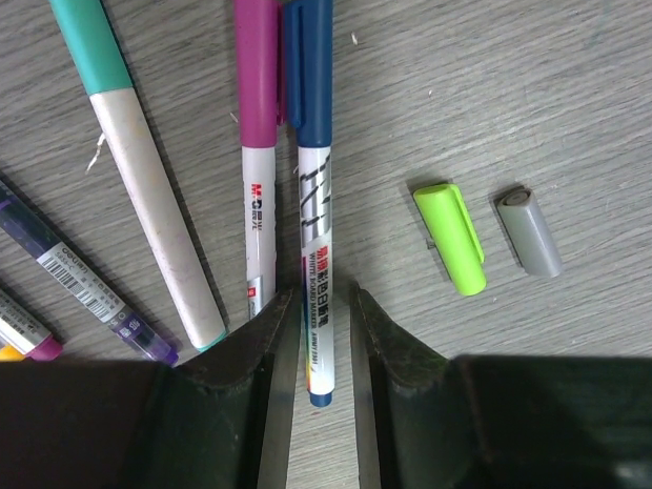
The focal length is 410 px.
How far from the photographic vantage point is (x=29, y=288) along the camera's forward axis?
0.147 metres

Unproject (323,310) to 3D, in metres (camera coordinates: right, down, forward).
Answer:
(-0.001, 0.022, 0.138)

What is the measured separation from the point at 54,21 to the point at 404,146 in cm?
10.8

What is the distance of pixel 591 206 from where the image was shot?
0.142m

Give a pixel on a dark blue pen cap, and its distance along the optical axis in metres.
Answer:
(308, 72), 0.109 metres

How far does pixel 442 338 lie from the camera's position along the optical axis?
0.529 ft

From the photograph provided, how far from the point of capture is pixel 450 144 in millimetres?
133

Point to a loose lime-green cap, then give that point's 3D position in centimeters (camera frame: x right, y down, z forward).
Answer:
(452, 237), at (4.1, -0.2, 13.3)

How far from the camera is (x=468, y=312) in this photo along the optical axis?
157 millimetres

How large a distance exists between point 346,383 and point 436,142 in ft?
0.328

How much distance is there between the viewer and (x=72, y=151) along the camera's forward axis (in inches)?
5.10

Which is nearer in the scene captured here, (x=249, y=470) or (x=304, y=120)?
(x=249, y=470)

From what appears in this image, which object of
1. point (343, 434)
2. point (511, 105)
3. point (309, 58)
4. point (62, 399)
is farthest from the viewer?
point (343, 434)

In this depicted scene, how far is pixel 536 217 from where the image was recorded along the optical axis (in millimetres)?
131

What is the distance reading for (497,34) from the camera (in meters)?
0.121

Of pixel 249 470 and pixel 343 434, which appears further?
pixel 343 434

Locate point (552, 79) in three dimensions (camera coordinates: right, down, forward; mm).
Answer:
(70, -51, 126)

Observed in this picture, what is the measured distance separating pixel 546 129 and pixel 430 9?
0.053 meters

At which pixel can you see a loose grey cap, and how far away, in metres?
(529, 232), 0.134 metres

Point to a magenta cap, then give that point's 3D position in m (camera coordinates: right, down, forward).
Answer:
(256, 65), at (-0.019, -0.048, 0.111)

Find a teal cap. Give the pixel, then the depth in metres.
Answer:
[89, 41], 0.110 metres

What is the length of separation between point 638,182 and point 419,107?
0.270ft
